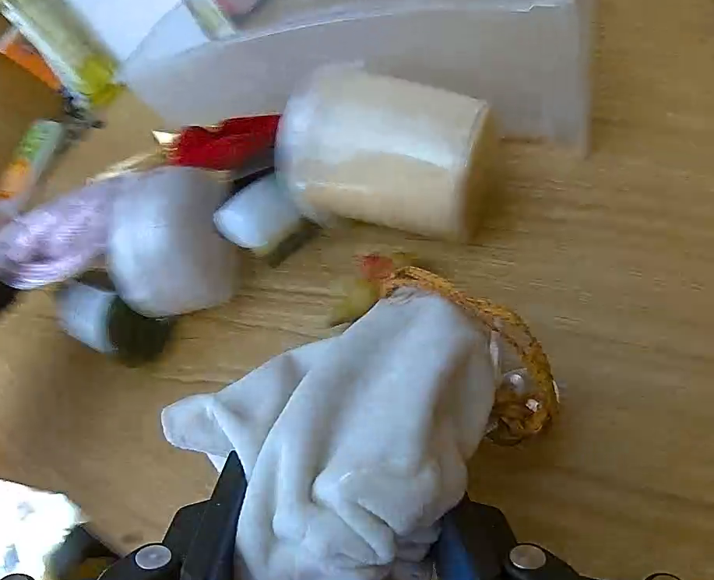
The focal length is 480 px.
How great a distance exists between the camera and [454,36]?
161 millimetres

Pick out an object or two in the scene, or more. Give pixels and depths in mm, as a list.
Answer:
- white velvet drawstring pouch [359,423]: 90 mm

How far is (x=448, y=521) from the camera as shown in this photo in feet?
0.28

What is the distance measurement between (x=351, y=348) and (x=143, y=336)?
150mm

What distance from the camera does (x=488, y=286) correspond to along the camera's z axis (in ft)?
0.58

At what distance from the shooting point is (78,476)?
8.30 inches

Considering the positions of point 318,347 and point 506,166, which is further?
point 506,166

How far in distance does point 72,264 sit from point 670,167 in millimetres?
256

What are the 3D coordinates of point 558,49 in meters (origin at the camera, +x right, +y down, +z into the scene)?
(0.071, -0.087, 0.145)

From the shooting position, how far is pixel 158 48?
26.8 centimetres

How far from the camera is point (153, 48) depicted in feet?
0.87

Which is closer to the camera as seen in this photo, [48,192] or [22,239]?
[22,239]

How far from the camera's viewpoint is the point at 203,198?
0.18m

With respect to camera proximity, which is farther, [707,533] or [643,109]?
[643,109]

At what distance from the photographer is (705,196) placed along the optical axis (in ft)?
0.51

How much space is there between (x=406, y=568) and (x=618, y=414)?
91mm

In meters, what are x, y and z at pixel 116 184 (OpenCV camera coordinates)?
(-0.101, -0.047, 0.183)

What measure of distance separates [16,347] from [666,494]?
1.290ft
